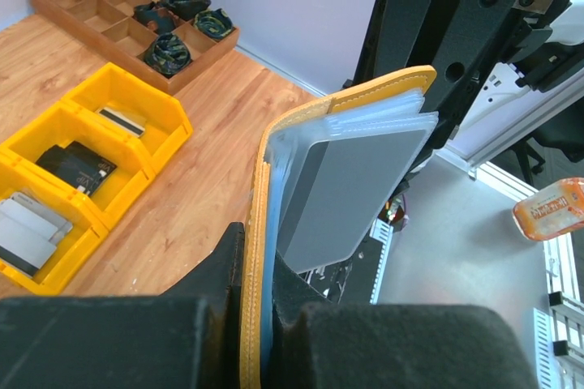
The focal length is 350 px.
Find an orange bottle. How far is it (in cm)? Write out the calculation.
Pixel: (556, 212)
Opposite edges: (548, 186), (565, 232)
Span in pixels = sqrt((565 - 548)^2 + (232 - 186)^2) = 49 px
Real span: about 10.3 cm
Distance from the camera = focal length * real span / span in pixels = 350 * 10.3 / 49 = 73.6 cm
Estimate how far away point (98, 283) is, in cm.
49.6
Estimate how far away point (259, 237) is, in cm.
9.3
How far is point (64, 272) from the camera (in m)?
0.455
